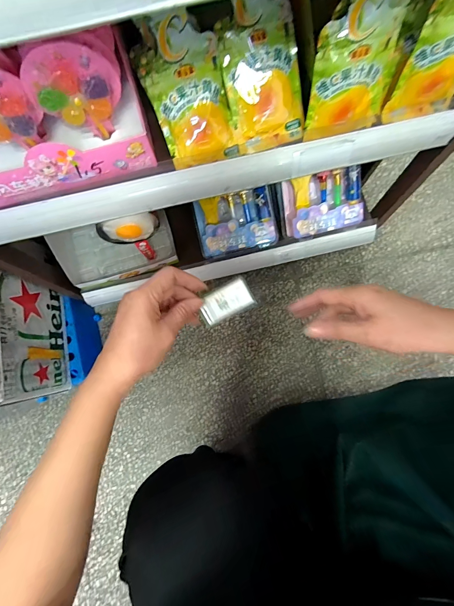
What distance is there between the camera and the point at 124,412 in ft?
2.078

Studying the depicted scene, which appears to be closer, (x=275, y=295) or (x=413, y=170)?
(x=413, y=170)

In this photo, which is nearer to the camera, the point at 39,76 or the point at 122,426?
the point at 39,76

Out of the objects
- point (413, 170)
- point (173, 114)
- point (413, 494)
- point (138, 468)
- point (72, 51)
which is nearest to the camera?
point (72, 51)

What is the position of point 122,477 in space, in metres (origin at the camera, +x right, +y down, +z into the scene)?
(-0.221, 0.367, 0.615)

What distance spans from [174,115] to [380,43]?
0.653 feet

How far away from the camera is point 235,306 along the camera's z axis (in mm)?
340

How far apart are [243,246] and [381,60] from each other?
0.308 meters

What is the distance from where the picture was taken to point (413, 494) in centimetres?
34.6

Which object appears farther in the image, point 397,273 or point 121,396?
point 397,273

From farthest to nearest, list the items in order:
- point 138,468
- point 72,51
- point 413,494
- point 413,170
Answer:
point 138,468
point 413,170
point 413,494
point 72,51

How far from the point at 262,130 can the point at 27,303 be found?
1.419ft

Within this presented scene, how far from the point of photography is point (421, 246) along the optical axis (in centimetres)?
67.8

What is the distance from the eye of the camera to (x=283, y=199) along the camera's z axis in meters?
0.530

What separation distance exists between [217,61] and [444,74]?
22.8cm

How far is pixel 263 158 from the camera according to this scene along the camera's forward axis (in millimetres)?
339

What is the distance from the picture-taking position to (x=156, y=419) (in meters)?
0.630

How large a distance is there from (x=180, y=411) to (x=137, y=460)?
134 millimetres

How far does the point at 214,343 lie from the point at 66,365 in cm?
29.2

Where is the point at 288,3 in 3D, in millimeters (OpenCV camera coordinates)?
(58, -280, 273)

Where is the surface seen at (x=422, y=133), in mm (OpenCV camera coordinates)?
(233, -202, 347)

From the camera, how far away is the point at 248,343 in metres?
0.649

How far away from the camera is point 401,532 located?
34.4cm
